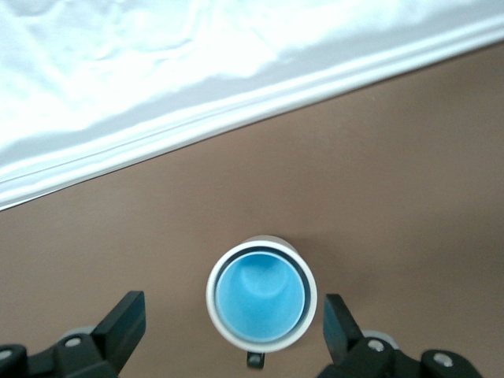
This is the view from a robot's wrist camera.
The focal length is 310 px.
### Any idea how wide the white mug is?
9.5cm

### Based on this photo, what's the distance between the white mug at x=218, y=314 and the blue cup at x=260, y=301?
7.4cm

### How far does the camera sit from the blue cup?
32.7cm

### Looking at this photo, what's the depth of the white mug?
26.4cm

